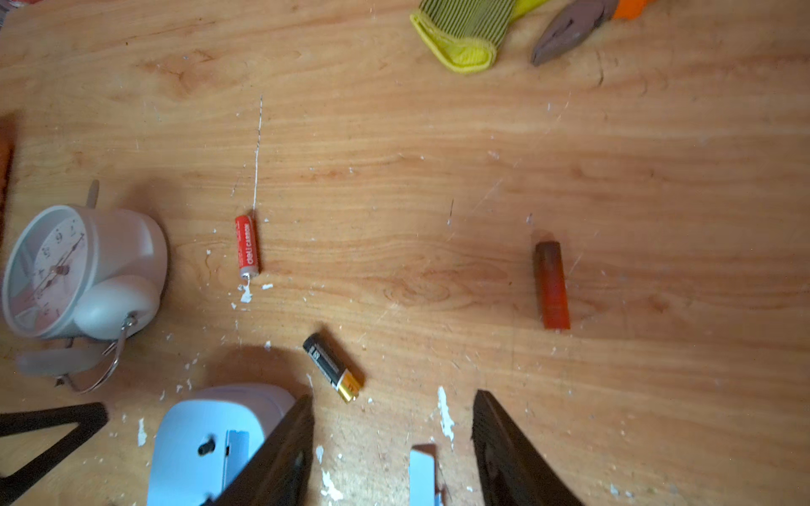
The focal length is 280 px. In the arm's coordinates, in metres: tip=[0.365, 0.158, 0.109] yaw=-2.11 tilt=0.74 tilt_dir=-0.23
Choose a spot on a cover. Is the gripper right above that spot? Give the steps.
Cover: at (423, 473)
Spot straight below the gripper: (436, 365)
Gap right in the picture ~ -0.009 m
Gap up in the picture ~ -0.057 m
Picture right, in the arm's axes = (cos(yaw), sin(yaw)) = (cos(-2.11), sin(-2.11)) = (-0.513, -0.858)
Picture up, in the arm's axes = (-sin(yaw), cos(yaw)) = (0.858, -0.513)
Move = gap right * picture right + gap up * picture up = -0.009 * (-0.513, -0.858) + (-0.057) * (0.858, -0.513) = (-0.044, 0.037) m
Target = tip + move = (0.365, 0.158) + (-0.044, 0.037) = (0.321, 0.195) m
Length of the move = sqrt((-0.044)**2 + 0.037**2) = 0.057 m
Lined up (within 0.02 m)? 0.057 >= 0.02, so no
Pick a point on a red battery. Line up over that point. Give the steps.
Red battery: at (247, 247)
Spot straight below the gripper: (436, 365)
Gap right in the picture ~ -0.149 m
Gap up in the picture ~ 0.079 m
Picture right, in the arm's axes = (cos(yaw), sin(yaw)) = (cos(-2.11), sin(-2.11)) = (-0.513, -0.858)
Picture up, in the arm's axes = (-sin(yaw), cos(yaw)) = (0.858, -0.513)
Move = gap right * picture right + gap up * picture up = -0.149 * (-0.513, -0.858) + 0.079 * (0.858, -0.513) = (0.144, 0.087) m
Target = tip + move = (0.365, 0.158) + (0.144, 0.087) = (0.509, 0.245) m
Length of the move = sqrt(0.144**2 + 0.087**2) = 0.168 m
Lined up to begin with (within 0.02 m)? 0.168 >= 0.02, so no
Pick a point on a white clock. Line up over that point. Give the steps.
White clock: at (82, 271)
Spot straight below the gripper: (436, 365)
Gap right in the picture ~ -0.253 m
Gap up in the picture ~ 0.058 m
Picture right, in the arm's axes = (cos(yaw), sin(yaw)) = (cos(-2.11), sin(-2.11)) = (-0.513, -0.858)
Picture up, in the arm's axes = (-sin(yaw), cos(yaw)) = (0.858, -0.513)
Move = gap right * picture right + gap up * picture up = -0.253 * (-0.513, -0.858) + 0.058 * (0.858, -0.513) = (0.180, 0.187) m
Target = tip + move = (0.365, 0.158) + (0.180, 0.187) = (0.545, 0.345) m
Length of the move = sqrt(0.180**2 + 0.187**2) = 0.260 m
Lined up to begin with (within 0.02 m)? 0.260 >= 0.02, so no
